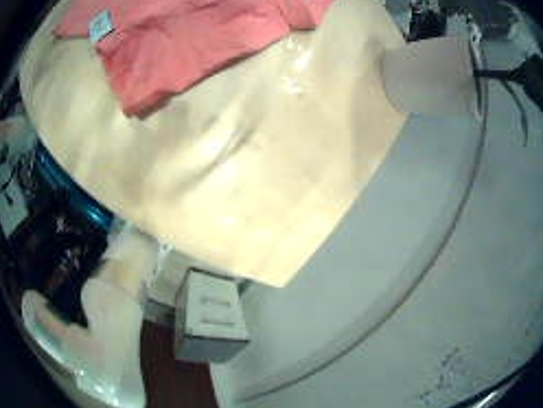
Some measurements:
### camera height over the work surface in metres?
The camera is at 0.264 meters.

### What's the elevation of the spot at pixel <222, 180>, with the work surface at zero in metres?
It's 0.000 meters up.

